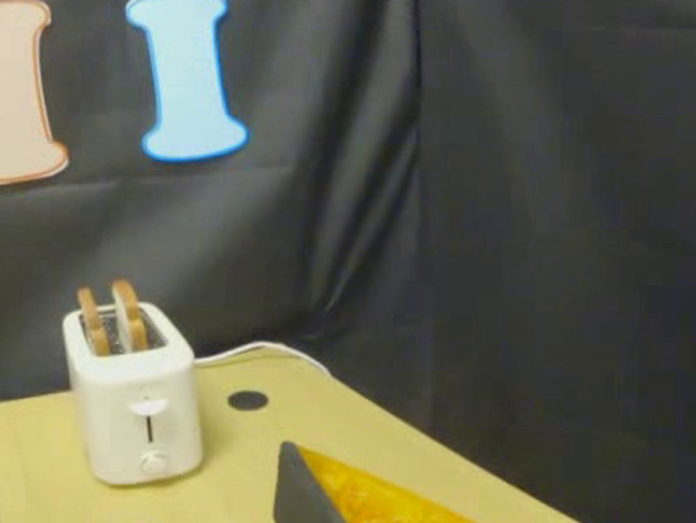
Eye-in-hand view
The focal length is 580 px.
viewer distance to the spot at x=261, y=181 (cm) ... 89.9
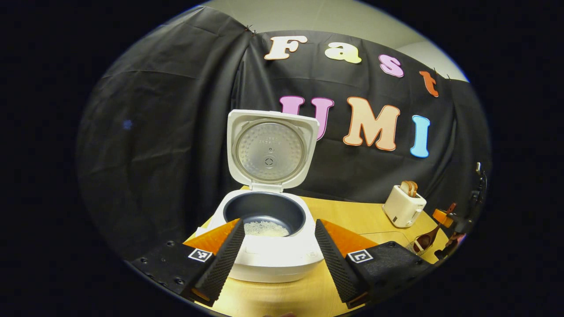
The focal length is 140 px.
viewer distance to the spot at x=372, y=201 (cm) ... 68.5
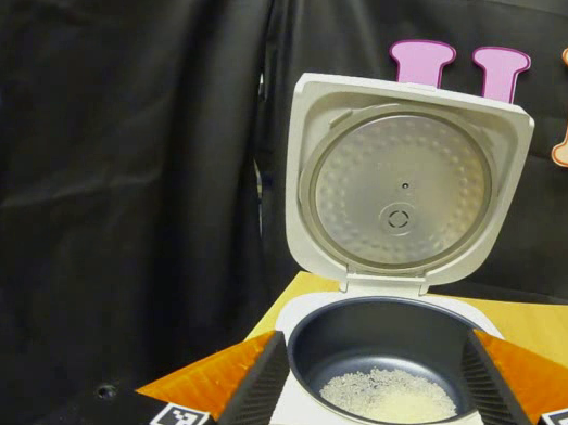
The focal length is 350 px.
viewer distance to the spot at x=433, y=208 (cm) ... 31.3
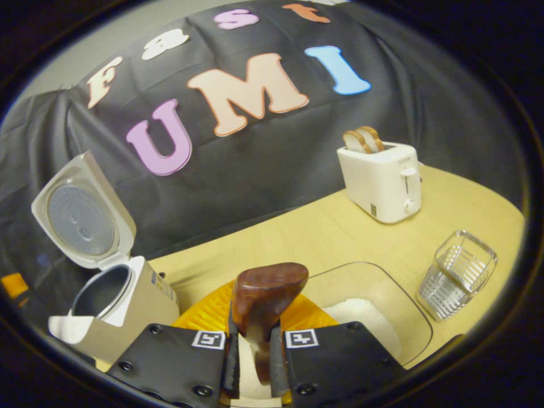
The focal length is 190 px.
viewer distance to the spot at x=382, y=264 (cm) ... 28.0
